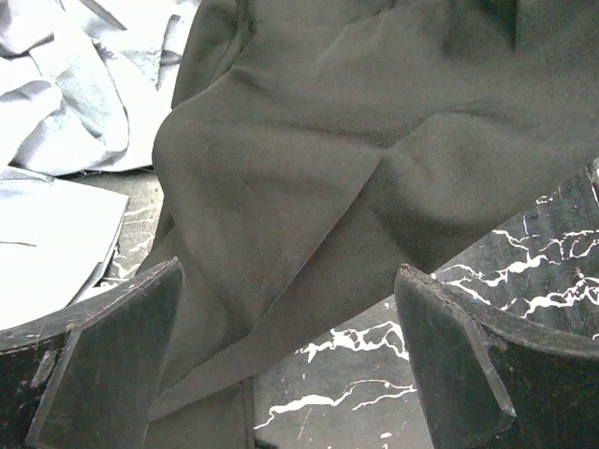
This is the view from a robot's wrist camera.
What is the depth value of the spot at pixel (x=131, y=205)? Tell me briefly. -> The distance between the lens and the spot at pixel (x=131, y=205) is 287 mm.
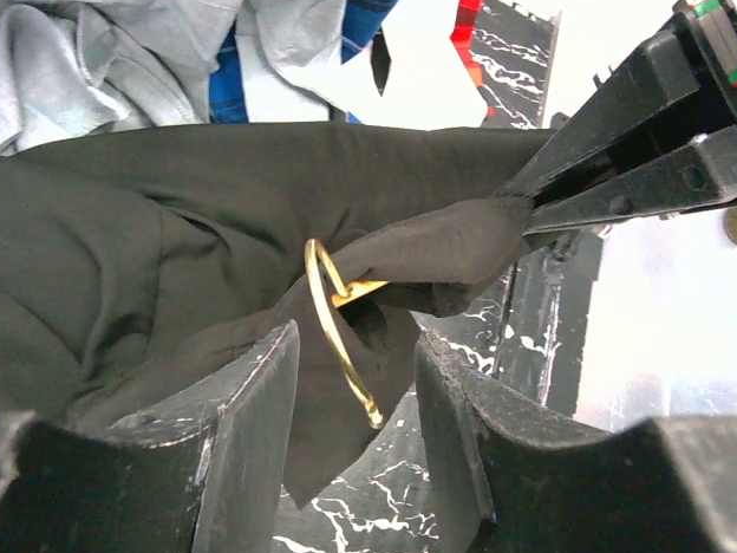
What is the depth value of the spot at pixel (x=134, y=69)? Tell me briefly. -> The distance between the lens and the spot at pixel (x=134, y=69) is 375 mm.
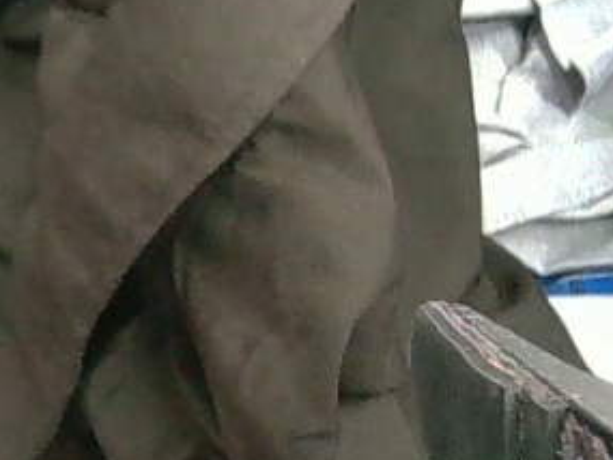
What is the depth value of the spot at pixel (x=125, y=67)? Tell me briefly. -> The distance between the lens and the spot at pixel (x=125, y=67) is 178 mm.
